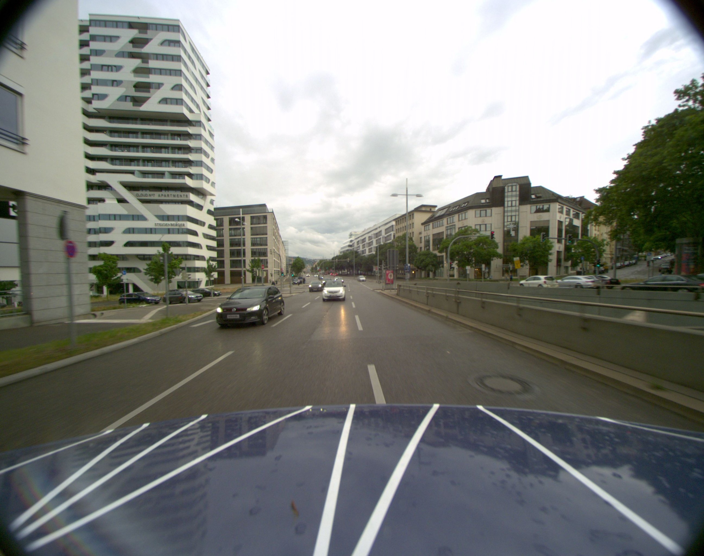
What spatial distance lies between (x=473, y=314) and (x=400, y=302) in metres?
8.21

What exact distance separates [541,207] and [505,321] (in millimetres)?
70206

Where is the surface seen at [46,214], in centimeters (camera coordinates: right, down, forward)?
(-1215, -262, 978)

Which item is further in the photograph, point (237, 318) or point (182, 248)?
point (182, 248)

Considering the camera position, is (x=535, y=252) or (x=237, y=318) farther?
(x=535, y=252)

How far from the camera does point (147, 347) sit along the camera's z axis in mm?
6730

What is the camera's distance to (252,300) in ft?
31.1

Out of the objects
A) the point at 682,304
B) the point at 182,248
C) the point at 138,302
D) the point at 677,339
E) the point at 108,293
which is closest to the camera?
the point at 682,304

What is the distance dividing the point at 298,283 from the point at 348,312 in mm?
45651

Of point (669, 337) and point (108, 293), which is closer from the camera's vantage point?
point (669, 337)

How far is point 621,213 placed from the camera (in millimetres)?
26552

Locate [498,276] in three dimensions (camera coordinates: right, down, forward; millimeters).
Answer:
(35616, -1104, 60558)

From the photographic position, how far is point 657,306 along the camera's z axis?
10280 millimetres

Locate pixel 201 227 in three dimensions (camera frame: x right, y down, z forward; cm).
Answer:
(-3940, -1375, 6430)

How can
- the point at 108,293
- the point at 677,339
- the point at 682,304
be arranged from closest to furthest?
1. the point at 682,304
2. the point at 677,339
3. the point at 108,293

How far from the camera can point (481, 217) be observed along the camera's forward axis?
61.5m

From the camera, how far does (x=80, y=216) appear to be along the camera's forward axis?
1106 centimetres

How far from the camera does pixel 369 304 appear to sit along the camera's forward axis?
15838 millimetres

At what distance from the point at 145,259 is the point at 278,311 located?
227ft

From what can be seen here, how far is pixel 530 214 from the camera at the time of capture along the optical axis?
5772 cm

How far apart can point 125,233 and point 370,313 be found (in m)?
71.1

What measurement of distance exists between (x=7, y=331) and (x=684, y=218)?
51186 mm

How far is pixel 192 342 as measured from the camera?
7047 millimetres
